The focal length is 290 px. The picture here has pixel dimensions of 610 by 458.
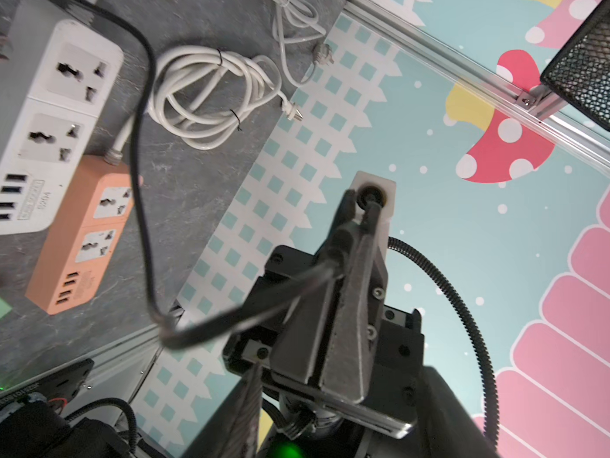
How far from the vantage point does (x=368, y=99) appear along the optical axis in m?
0.616

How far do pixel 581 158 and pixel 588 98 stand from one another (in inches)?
16.16

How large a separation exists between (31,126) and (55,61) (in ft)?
0.148

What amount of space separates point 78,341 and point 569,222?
853 millimetres

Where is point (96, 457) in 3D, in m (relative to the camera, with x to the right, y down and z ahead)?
(-0.239, 0.247, 0.374)

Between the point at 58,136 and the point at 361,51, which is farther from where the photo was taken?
the point at 361,51

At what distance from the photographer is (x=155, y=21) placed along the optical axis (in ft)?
0.915

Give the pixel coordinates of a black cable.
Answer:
(136, 154)

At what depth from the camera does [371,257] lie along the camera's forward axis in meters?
0.111

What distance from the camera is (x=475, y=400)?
0.555 m

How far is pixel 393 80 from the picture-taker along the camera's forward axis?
60.4cm

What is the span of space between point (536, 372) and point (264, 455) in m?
0.576

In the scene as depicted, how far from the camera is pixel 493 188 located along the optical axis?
55.6cm

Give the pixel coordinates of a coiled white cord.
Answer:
[208,97]

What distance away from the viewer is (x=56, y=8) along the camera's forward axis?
0.208m

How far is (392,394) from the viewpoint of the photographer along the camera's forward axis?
0.461 ft

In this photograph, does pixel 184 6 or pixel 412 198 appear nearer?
pixel 184 6

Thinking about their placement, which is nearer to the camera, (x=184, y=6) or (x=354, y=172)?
(x=184, y=6)

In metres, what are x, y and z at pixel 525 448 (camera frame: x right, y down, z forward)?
(0.429, 0.399, 0.535)
